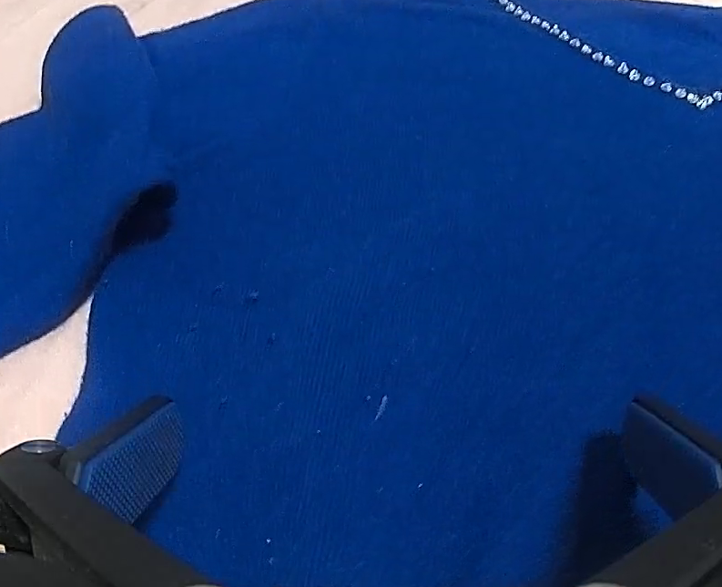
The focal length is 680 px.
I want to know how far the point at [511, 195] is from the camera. 21.5 cm
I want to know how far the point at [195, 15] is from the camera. 34.7 cm
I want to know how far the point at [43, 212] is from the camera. 20.5 cm
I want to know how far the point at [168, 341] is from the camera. 18.6 cm
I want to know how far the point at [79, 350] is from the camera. 18.9 cm
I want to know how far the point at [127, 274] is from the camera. 20.4 cm
